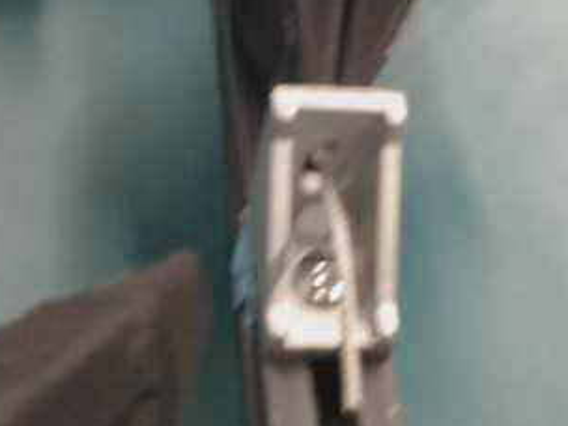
1. Which of these is closer to the viewer: point (327,247) or point (182,101)?
Point (327,247) is in front.
2. Which of these is closer to the viewer: point (550,169) or point (47,335)?
Point (47,335) is in front.
3. Which of these is closer to the viewer: point (507,32) or point (19,213)?
Point (19,213) is in front.
4. Say how far point (550,169) is from point (99,118).
About 9.9 centimetres apart.
5. Where along the depth axis is point (99,118), counting from the camera?
Roughly 25.1 centimetres.
